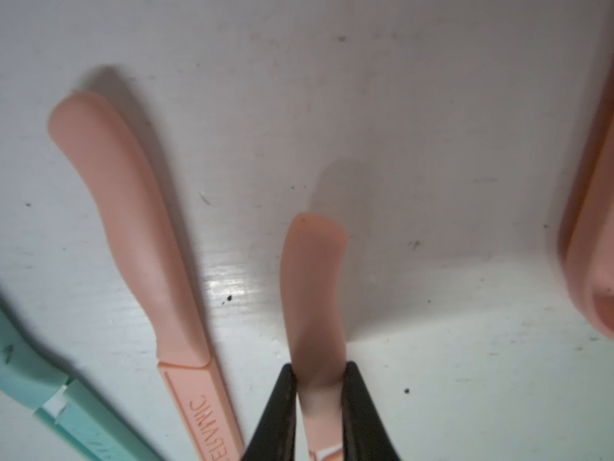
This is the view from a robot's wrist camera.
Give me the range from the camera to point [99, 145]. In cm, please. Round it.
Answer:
roughly 7 centimeters
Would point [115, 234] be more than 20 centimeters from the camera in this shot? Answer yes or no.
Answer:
no
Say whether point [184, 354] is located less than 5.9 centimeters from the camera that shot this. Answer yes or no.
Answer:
no
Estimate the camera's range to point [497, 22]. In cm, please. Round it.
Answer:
roughly 7 centimeters
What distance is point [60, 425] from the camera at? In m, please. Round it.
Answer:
roughly 0.11 meters
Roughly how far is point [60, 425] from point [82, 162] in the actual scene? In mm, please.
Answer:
roughly 110 millimeters
